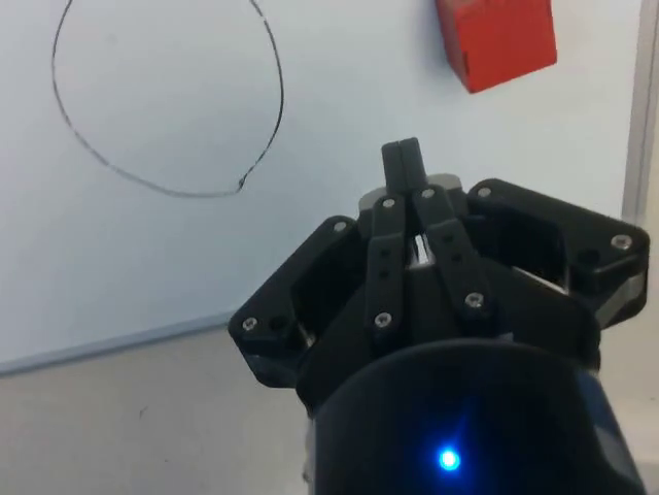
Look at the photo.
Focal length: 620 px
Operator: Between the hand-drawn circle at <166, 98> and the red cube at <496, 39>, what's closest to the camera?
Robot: The red cube, I think.
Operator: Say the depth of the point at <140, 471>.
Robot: The point at <140, 471> sits about 634 millimeters away.
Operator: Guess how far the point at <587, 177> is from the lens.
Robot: Depth: 449 millimeters.
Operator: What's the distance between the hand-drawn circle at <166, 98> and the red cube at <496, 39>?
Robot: Estimated: 195 millimeters.
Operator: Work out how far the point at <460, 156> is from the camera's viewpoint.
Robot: 427 millimeters from the camera.
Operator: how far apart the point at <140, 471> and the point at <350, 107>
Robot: Roughly 440 millimeters.
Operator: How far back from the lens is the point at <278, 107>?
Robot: Estimated at 392 millimeters.
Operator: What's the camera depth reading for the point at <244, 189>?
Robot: I'd estimate 427 millimeters.
